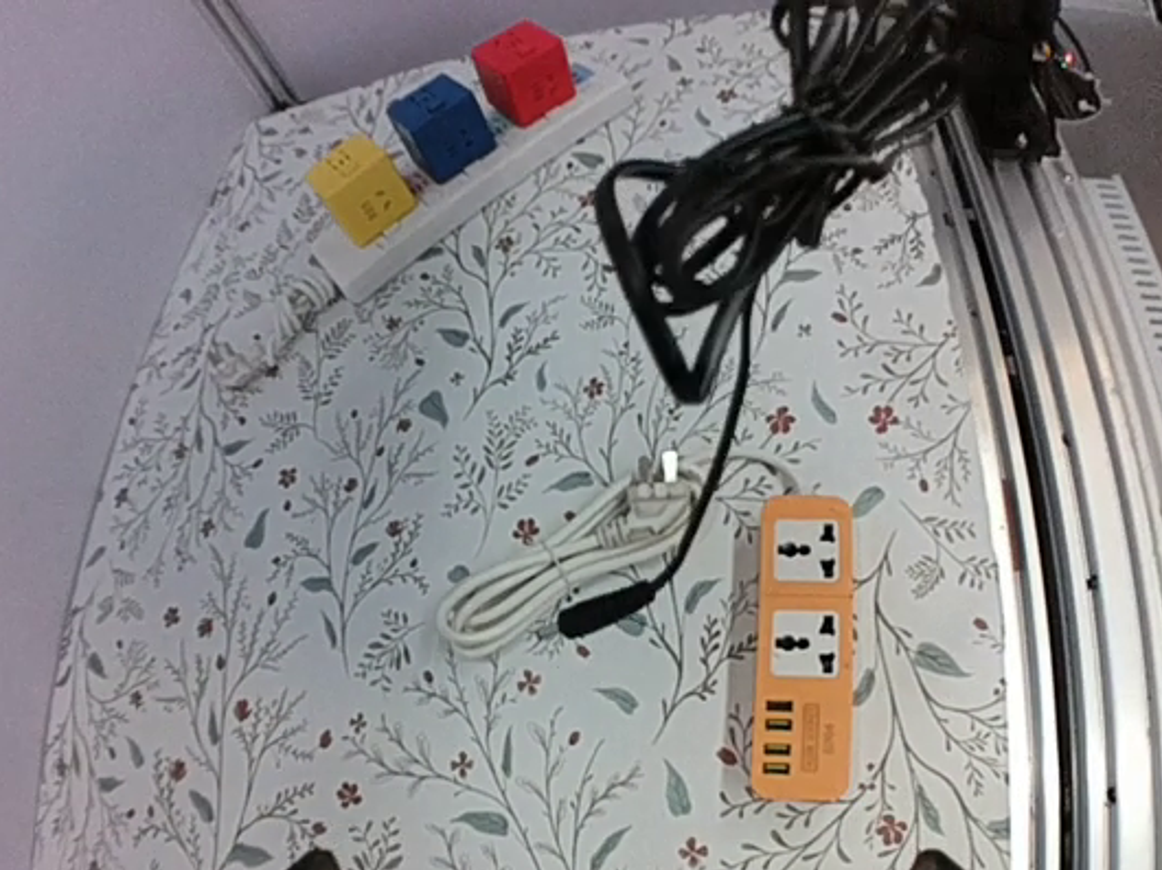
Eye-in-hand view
Of the orange power strip seen at x=801, y=743 and the white power strip seen at x=358, y=272, which one is farther from the camera?
white power strip

From this photo, how wide is the orange power strip seen at x=801, y=743 in millimeters? No need to be exact. Leave out the unit.
49

